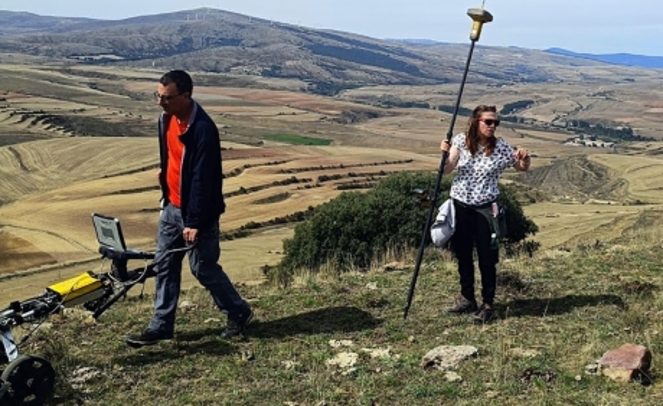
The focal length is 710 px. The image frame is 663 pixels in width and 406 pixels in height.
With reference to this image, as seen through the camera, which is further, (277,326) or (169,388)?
(277,326)

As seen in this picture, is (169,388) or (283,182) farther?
(283,182)

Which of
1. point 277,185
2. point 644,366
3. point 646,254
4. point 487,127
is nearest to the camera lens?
point 644,366

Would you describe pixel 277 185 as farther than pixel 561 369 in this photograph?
Yes

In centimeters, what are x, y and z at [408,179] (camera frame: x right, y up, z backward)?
(289, 89, -2638)

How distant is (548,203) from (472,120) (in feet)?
166

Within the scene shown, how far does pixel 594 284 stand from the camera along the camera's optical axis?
9.25 m

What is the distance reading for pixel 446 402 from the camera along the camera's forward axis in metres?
5.66

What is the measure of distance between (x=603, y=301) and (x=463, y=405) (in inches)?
139

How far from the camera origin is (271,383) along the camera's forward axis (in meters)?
6.11

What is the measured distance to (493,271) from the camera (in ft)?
24.7

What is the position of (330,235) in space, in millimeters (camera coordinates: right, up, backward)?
(-16, -1015, -22314)

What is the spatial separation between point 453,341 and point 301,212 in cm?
4719

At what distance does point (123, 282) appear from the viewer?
6.53 m

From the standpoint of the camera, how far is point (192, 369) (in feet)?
20.9

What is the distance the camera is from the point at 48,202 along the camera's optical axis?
59883 mm

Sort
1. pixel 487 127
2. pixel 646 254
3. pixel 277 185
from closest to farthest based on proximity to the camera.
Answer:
pixel 487 127 → pixel 646 254 → pixel 277 185

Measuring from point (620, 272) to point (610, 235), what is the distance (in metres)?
16.8

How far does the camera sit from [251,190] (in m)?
60.9

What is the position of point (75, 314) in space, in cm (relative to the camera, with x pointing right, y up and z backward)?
(-279, -122, -784)

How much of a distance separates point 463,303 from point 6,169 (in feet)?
244

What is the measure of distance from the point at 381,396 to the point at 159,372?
199cm

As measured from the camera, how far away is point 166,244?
6.83m
